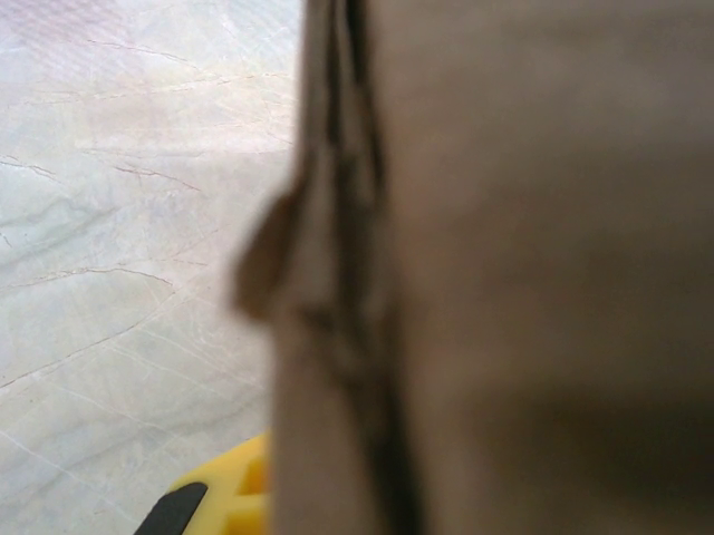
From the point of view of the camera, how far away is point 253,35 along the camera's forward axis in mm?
295

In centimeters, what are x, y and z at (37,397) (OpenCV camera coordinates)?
(-12.1, 5.0, 16.8)

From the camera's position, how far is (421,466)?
69 millimetres

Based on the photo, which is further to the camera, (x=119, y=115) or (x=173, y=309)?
(x=119, y=115)

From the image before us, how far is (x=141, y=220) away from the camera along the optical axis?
0.213 metres

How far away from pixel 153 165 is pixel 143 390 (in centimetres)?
12.3

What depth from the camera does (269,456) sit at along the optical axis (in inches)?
2.78

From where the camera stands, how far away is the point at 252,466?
0.222ft

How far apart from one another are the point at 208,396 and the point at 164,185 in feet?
0.379

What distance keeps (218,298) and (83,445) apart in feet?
0.239

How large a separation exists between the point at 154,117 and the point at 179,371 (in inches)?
6.22

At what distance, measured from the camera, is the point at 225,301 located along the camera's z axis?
18.9 cm

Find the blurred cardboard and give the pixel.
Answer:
(503, 280)

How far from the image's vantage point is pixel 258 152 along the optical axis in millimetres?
237

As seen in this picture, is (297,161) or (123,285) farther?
(297,161)

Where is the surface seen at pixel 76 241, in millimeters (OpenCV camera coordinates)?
(-131, -13, 207)

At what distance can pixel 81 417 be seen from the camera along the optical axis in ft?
0.537

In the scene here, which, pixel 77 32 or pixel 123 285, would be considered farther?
pixel 77 32
